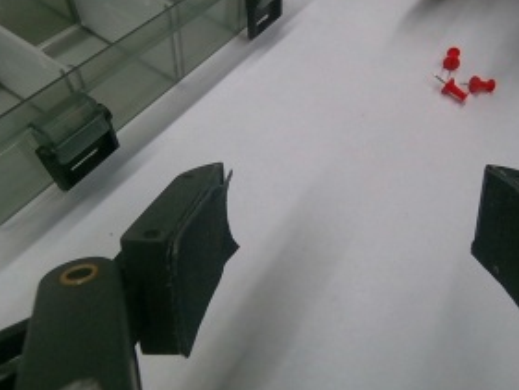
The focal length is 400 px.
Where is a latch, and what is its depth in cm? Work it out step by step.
Position in the image: (76, 135)
Edge pixels: (43, 163), (110, 111)
Size in the image = √((110 − 43)² + (163 − 111)²) = 85 px
True size ≈ 2.8 cm
Distance = focal length × true size / size in the image = 400 × 2.8 / 85 = 13.2 cm
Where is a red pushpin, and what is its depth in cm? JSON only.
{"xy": [479, 85], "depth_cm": 22.2}
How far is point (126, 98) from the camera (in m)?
0.161
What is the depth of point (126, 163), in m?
0.163
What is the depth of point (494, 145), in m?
0.207
